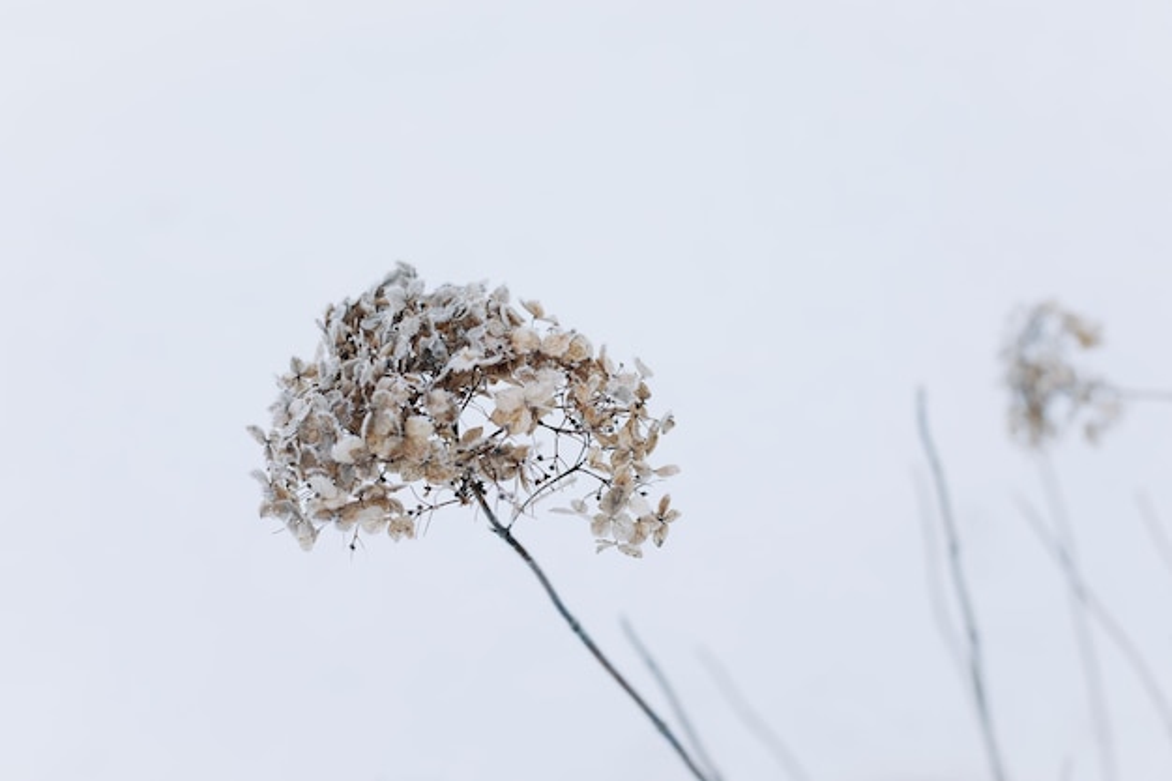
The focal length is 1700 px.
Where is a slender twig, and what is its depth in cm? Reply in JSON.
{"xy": [937, 577], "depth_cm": 86.1}
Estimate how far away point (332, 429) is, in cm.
68.4
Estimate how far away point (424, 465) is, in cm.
68.0
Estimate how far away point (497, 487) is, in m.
0.70
